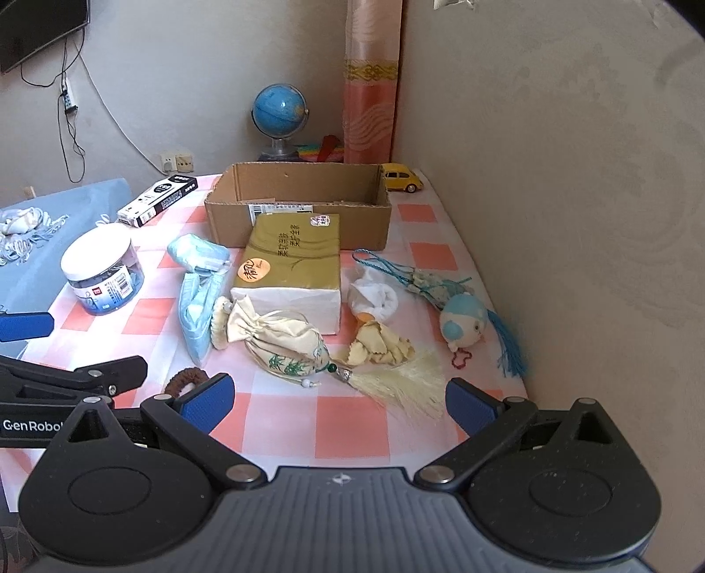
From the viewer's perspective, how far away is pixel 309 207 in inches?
14.37

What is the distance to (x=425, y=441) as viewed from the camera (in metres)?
0.23

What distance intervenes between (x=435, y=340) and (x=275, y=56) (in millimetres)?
1277

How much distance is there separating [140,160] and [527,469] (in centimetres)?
171.6

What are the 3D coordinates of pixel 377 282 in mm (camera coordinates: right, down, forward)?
(33, -19, 310)

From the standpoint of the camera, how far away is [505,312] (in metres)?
0.33

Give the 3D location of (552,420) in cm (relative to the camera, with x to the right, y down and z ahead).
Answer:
(6.0, 3.3, 7.5)

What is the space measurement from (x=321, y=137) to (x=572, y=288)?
50.79 inches

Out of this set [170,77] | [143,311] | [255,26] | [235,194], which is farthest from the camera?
[170,77]

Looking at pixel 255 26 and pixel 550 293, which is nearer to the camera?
pixel 550 293

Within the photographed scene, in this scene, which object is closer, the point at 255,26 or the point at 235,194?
the point at 235,194

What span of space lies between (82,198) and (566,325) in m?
1.14

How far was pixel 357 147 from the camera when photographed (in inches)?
35.79

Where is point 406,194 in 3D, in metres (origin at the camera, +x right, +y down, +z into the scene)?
(0.109, -0.186, 0.540)

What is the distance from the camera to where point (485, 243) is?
37.9 cm

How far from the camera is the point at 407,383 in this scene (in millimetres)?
273

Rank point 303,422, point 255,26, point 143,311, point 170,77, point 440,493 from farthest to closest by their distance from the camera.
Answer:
1. point 170,77
2. point 255,26
3. point 143,311
4. point 303,422
5. point 440,493

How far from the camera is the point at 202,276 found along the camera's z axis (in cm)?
30.7

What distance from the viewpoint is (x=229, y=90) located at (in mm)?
1089

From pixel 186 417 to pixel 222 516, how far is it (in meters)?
0.06

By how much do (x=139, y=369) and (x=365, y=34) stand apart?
3.056 feet

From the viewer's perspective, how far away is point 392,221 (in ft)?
1.53

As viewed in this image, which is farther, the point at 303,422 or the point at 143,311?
the point at 143,311
